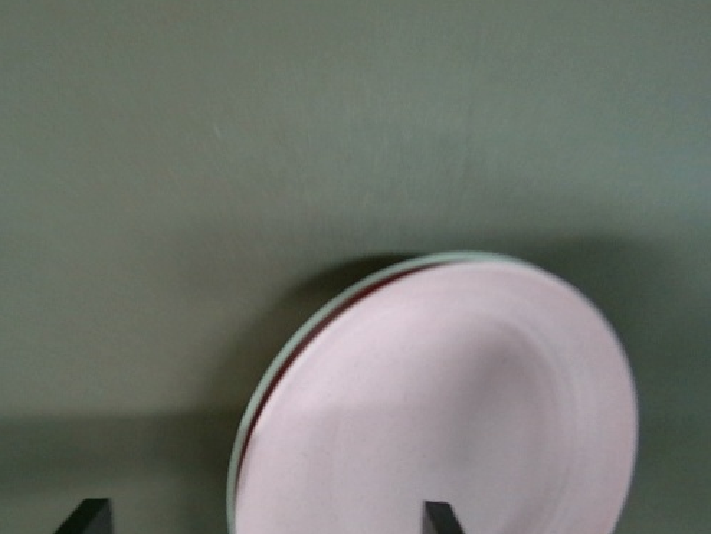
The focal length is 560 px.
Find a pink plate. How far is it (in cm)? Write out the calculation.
Pixel: (439, 458)
Opposite edges: (229, 523), (632, 380)
Size in the image = sqrt((632 - 229)**2 + (523 - 380)**2) = 428 px
Actual size ~ 18.5 cm
Depth = focal length * actual size / size in the image = 560 * 18.5 / 428 = 24.2 cm
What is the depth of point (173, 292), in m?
0.222
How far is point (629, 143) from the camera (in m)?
0.269
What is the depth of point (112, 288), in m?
0.215
